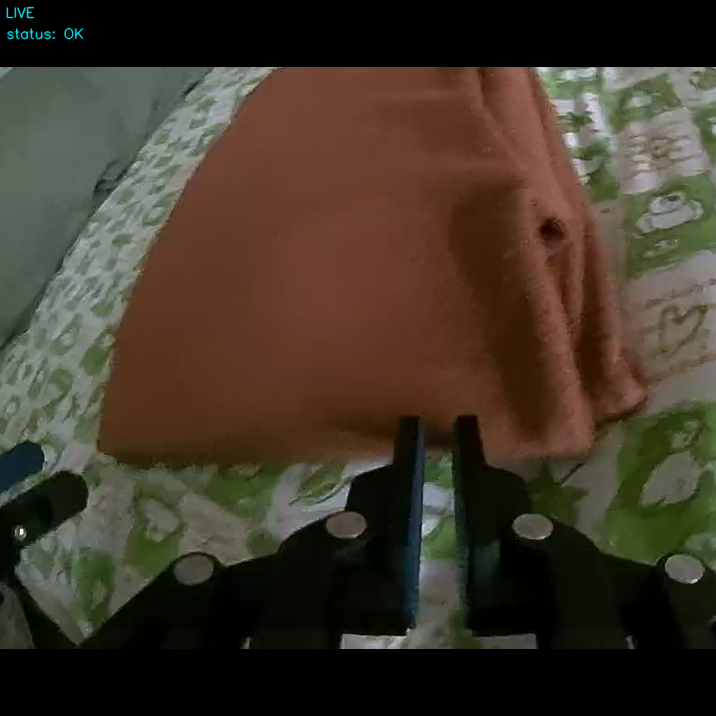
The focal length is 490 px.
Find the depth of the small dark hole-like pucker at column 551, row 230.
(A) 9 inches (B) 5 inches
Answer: B
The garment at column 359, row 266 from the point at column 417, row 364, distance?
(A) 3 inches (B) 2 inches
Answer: B
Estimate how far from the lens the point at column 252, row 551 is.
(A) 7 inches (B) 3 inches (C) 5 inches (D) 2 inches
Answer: A
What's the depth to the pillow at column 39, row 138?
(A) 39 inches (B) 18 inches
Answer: B
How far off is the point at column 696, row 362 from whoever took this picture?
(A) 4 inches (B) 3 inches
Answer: A
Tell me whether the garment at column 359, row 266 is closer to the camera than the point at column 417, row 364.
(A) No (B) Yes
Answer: A
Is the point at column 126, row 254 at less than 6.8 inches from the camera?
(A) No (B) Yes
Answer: A
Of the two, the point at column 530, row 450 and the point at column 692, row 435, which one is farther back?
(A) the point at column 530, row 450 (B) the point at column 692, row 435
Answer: A
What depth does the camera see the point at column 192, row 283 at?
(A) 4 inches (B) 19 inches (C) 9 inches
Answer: C
